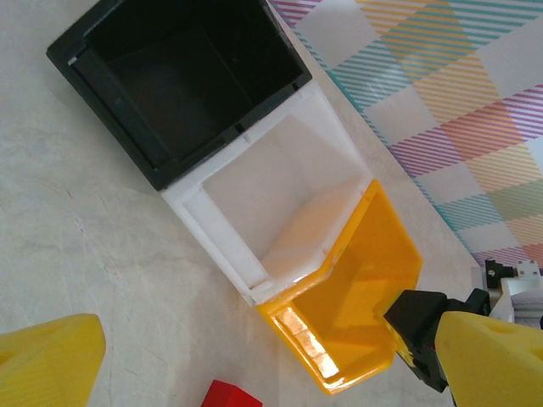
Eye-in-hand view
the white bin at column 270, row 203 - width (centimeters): 12.1
